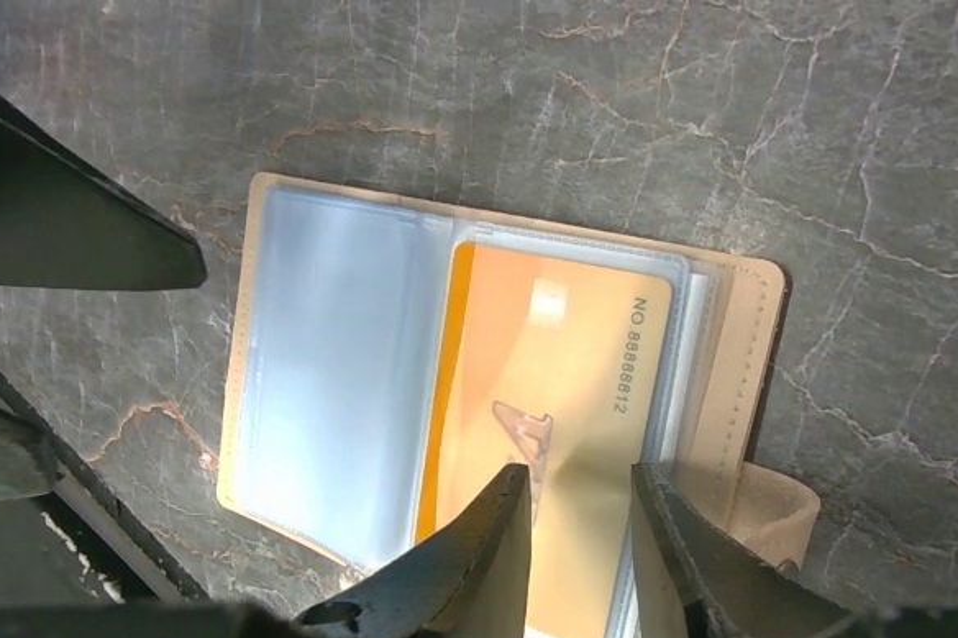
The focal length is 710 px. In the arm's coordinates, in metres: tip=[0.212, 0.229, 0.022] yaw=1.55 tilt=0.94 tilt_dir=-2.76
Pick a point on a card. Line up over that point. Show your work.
Card: pixel (553, 320)
Spot straight below the gripper: (596, 472)
Offset right in the picture ≈ -0.011 m
Offset up in the picture ≈ 0.034 m
Picture right, in the arm's axes = (cos(yaw), sin(yaw)) = (cos(1.55), sin(1.55)) = (0.021, 1.000)
Picture up, in the arm's axes = (-sin(yaw), cos(yaw)) = (-1.000, 0.021)
Move = offset right · picture right + offset up · picture up = -0.011 · (0.021, 1.000) + 0.034 · (-1.000, 0.021) = (-0.034, -0.010) m
New position = tip + move = (0.212, 0.229) + (-0.034, -0.010) = (0.178, 0.219) m
Length of the move = √((-0.034)² + (-0.010)²) = 0.035 m
Lined up to begin with (within 0.02 m)? 0.035 ≥ 0.02, so no
